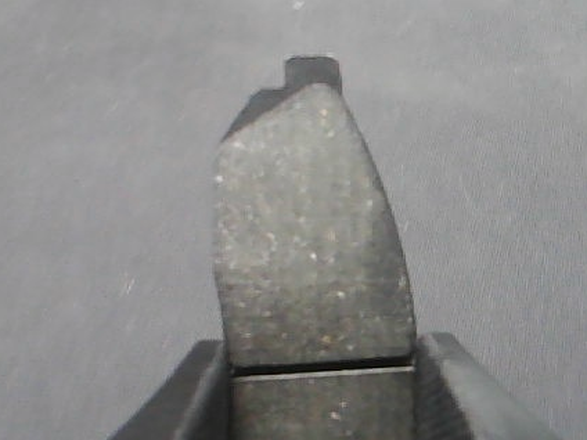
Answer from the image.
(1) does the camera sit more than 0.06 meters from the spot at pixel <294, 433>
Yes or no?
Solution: yes
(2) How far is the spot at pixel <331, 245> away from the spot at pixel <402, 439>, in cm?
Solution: 3.5 centimeters
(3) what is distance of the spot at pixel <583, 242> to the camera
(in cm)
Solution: 38.1 centimeters
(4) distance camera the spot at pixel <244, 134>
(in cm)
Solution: 11.8 centimeters
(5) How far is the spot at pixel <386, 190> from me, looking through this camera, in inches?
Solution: 16.1 inches
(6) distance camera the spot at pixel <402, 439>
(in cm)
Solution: 11.7 centimeters
